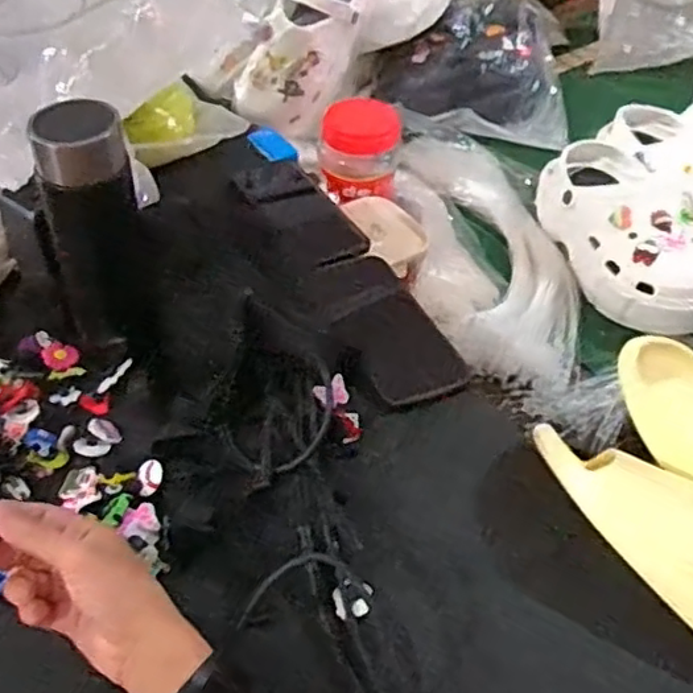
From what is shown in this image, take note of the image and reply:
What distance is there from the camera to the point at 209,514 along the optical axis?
0.495 meters

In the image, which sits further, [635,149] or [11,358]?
[635,149]

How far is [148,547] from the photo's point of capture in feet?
1.576

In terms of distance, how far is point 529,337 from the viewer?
776mm

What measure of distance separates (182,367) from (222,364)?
0.100 ft

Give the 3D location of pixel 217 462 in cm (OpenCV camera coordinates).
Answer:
(-9.1, 8.1, 51.1)

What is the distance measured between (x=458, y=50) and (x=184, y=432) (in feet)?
2.431

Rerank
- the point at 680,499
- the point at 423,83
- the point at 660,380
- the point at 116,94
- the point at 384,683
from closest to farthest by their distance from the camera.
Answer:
the point at 384,683, the point at 680,499, the point at 660,380, the point at 116,94, the point at 423,83

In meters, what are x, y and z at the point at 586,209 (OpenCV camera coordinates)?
(0.251, -0.146, 0.821)

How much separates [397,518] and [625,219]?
0.444 m

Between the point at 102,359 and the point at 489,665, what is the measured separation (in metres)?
0.350

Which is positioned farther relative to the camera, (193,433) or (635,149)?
(635,149)

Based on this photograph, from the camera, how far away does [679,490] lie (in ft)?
1.596

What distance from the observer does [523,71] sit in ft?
3.435

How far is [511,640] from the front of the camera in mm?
462

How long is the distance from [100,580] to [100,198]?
0.838 ft

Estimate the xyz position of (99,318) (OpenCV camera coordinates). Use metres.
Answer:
(-0.193, -0.022, 0.558)

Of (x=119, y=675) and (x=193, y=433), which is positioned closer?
(x=119, y=675)

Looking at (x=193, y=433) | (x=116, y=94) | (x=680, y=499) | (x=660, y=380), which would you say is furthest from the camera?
(x=116, y=94)

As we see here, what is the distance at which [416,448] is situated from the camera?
21.73 inches

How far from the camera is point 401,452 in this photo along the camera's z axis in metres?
0.547

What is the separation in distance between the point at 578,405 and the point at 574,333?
0.101m

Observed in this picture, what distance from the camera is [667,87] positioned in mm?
1163
